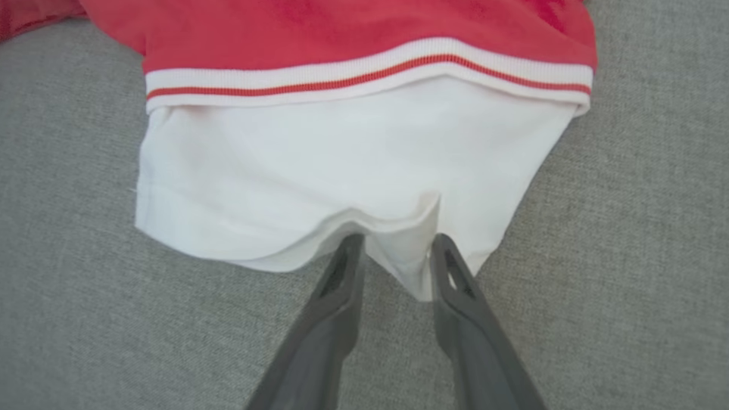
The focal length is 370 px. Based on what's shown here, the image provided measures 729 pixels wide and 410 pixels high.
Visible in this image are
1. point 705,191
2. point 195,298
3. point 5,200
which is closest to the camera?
point 705,191

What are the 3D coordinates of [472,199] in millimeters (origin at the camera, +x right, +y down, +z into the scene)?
(33, -2, 111)

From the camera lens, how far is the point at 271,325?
125mm

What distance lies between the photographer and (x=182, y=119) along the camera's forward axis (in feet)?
0.453

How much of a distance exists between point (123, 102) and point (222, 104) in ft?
0.183

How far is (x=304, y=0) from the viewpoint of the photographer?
0.452ft

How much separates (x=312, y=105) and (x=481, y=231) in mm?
72

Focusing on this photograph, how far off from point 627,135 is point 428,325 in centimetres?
8.9

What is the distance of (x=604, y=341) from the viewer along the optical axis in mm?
100

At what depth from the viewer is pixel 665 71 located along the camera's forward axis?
11.6 centimetres

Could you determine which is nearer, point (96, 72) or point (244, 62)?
point (244, 62)

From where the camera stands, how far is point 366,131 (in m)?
0.124

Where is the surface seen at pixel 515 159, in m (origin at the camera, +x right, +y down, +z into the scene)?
(0.047, -0.014, 0.111)

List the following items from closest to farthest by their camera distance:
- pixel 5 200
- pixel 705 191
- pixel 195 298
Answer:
pixel 705 191 → pixel 195 298 → pixel 5 200

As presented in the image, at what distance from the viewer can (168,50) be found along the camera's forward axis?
0.146 metres

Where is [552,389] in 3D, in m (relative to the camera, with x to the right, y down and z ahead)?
(0.054, 0.054, 0.101)

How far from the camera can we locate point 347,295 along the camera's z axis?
3.15 inches

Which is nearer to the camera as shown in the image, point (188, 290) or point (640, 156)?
point (640, 156)

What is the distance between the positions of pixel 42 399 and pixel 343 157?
0.493 ft

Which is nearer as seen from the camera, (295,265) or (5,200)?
(295,265)

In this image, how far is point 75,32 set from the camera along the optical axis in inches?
7.26

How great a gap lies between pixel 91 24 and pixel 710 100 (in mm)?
259

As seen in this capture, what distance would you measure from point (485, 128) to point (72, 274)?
0.530 feet
